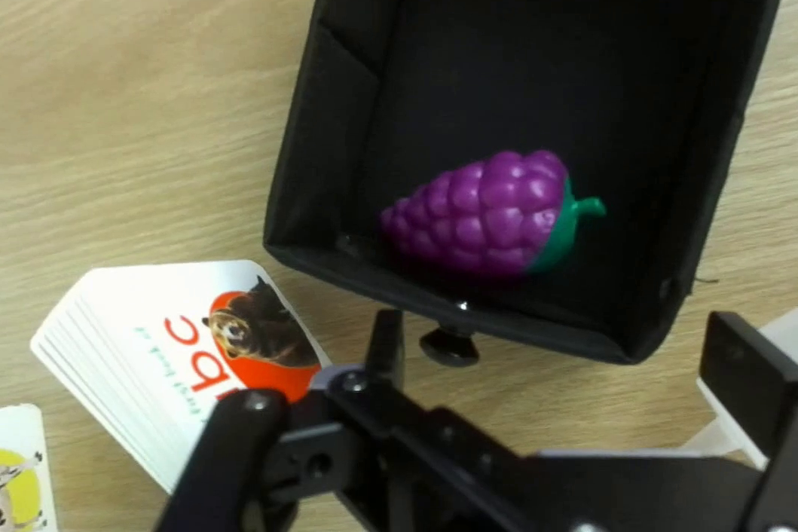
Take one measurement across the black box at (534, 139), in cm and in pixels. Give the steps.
Physical size ≈ 14.1 cm
Edges: (296, 84), (723, 184)
Size in the image = √((723 − 296)² + (184 − 84)²) = 439 px
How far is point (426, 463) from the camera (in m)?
0.09
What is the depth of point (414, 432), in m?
0.09
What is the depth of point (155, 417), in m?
0.16
